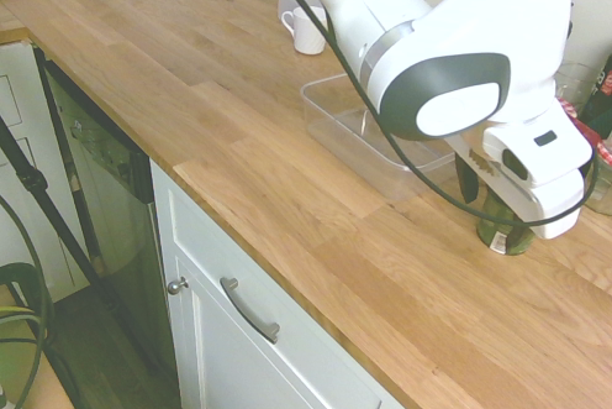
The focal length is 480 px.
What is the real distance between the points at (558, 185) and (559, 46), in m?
0.129
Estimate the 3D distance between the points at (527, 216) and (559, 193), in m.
0.057
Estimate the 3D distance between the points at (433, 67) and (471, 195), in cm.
31.4
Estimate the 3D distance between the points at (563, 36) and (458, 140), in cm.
19.9
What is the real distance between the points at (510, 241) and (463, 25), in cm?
30.4
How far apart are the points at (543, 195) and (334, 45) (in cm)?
24.5
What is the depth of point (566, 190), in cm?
43.9
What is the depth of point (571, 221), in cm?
46.5
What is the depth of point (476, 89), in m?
0.371
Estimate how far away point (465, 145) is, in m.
0.551
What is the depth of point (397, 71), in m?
0.374
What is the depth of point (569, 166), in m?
0.424
